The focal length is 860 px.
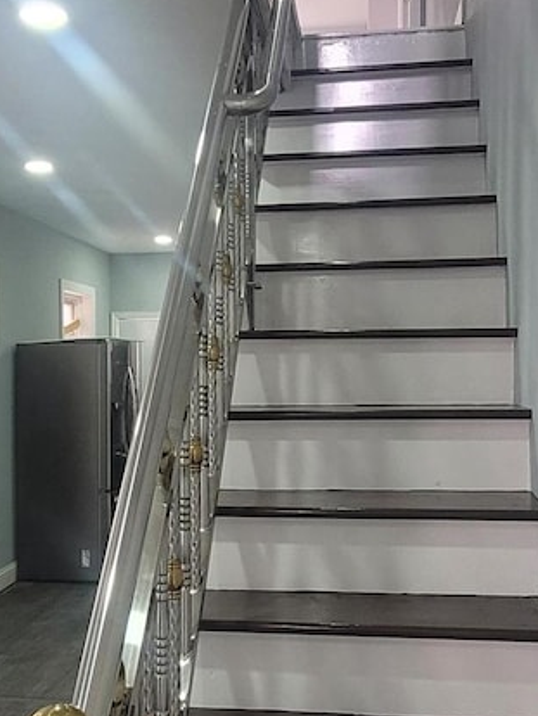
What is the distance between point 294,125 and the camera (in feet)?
11.2

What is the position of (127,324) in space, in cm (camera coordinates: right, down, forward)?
(-144, -34, 874)

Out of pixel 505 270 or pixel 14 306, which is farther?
pixel 14 306

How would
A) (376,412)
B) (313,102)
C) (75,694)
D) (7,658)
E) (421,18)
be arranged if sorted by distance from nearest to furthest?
(75,694), (376,412), (313,102), (7,658), (421,18)

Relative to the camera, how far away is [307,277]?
2.69 m

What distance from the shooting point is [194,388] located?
5.91 feet

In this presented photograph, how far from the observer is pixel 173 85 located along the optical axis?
11.5 ft

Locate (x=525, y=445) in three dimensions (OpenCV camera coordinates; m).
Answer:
(0.64, 0.22, 2.15)

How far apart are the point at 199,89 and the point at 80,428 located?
10.5 feet

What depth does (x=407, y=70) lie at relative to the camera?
145 inches

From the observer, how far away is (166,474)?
1417 millimetres

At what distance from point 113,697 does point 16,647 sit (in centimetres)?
394

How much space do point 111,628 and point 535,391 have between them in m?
1.32

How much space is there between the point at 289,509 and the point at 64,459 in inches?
175

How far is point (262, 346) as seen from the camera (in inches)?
97.2

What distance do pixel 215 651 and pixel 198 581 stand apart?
0.15 m

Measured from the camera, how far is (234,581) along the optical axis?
6.58 feet

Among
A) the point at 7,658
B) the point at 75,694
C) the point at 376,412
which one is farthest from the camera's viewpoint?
the point at 7,658

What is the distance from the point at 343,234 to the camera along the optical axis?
290 centimetres

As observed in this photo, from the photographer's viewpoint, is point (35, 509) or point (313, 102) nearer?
point (313, 102)

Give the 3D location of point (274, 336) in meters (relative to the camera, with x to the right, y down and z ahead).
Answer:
(0.01, -0.06, 2.45)

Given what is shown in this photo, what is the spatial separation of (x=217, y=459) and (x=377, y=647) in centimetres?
59
